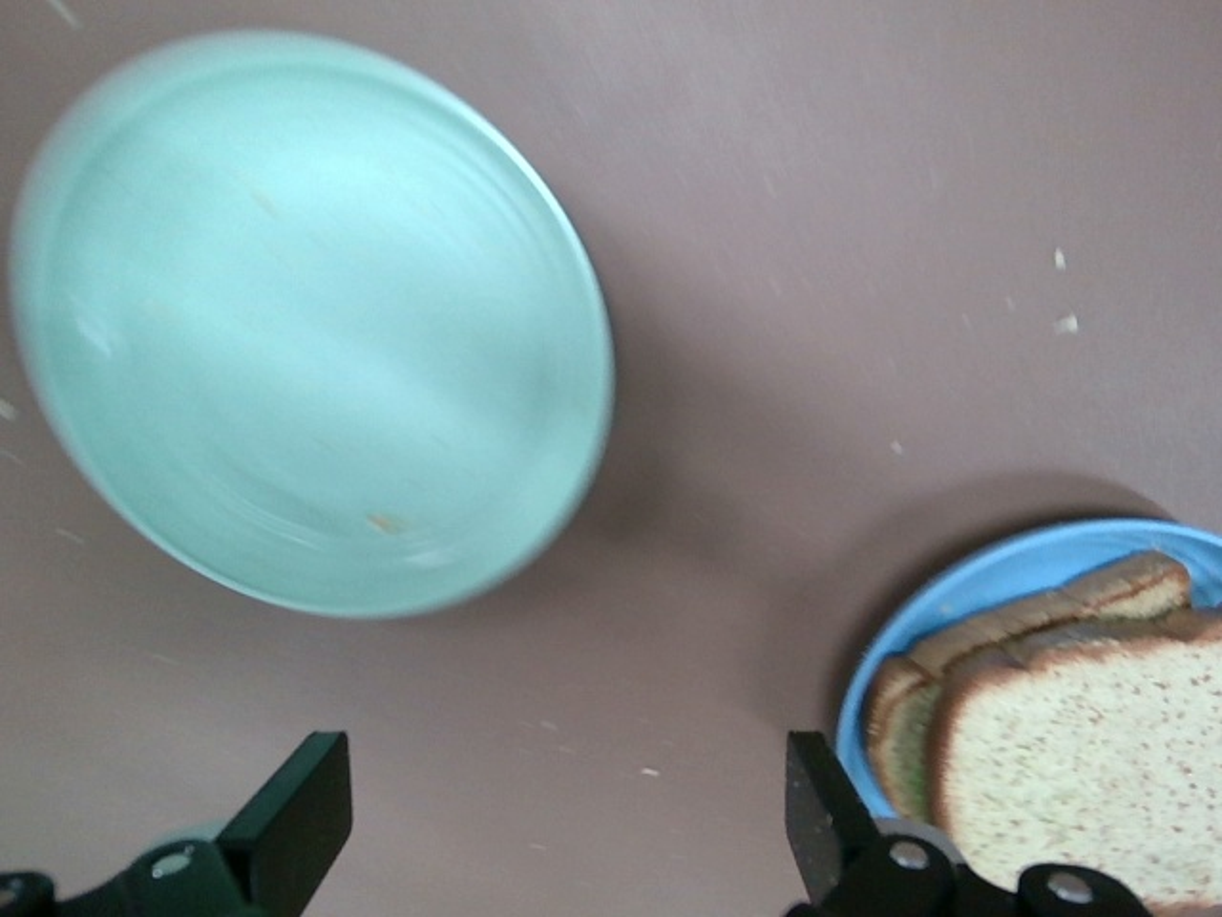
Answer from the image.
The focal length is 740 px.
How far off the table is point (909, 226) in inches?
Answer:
0.0in
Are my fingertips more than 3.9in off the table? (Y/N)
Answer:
Y
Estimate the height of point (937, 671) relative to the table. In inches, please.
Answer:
1.1in
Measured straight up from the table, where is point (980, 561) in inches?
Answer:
0.6in
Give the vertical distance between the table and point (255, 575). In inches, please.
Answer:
0.6in
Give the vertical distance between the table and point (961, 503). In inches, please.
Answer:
0.0in
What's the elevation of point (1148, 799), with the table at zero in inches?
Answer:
2.4in
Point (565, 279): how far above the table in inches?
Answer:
0.6in
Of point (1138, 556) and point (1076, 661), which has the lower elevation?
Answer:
point (1138, 556)
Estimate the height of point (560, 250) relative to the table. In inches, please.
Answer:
0.7in
